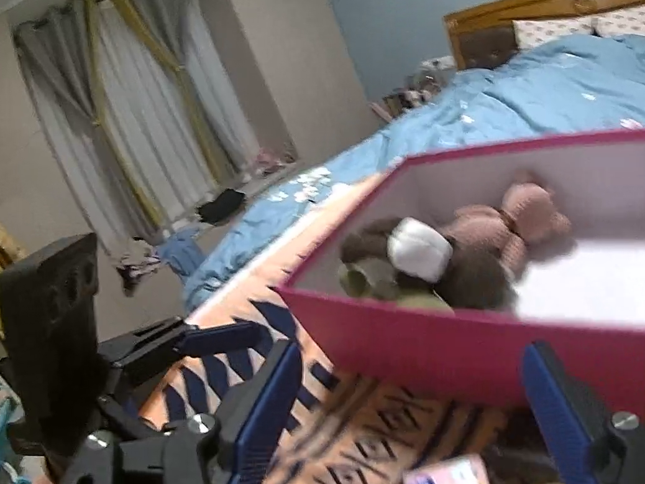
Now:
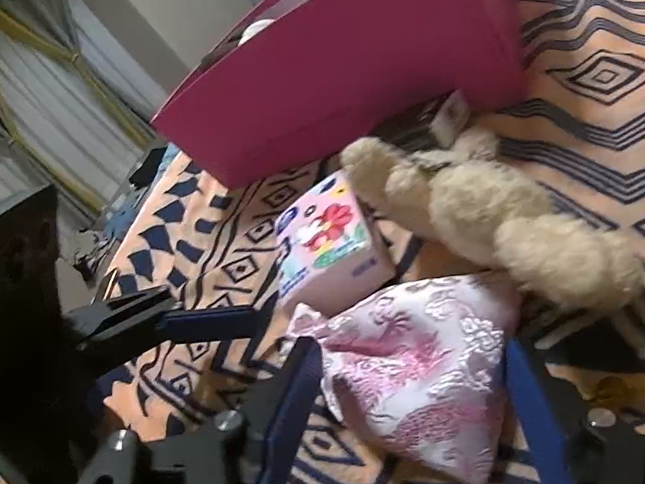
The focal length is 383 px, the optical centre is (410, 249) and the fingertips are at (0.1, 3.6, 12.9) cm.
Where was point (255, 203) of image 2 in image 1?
[369, 411]
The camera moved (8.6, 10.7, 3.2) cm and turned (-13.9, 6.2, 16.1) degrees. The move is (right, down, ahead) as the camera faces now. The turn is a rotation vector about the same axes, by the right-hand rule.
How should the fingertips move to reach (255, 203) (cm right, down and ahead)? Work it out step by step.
In image 1: (369, 411)
Lens distortion: too large to triangulate
Depth ≈ 28.9 cm
Right of the camera ≈ -12.4 cm
Down from the camera ≈ -3.6 cm
Offset = (right, down, depth) - fingertips = (-12.4, -3.6, 28.9) - (0.1, 3.6, 12.9) = (-12.5, -7.2, 16.0) cm
Between the fingers? no
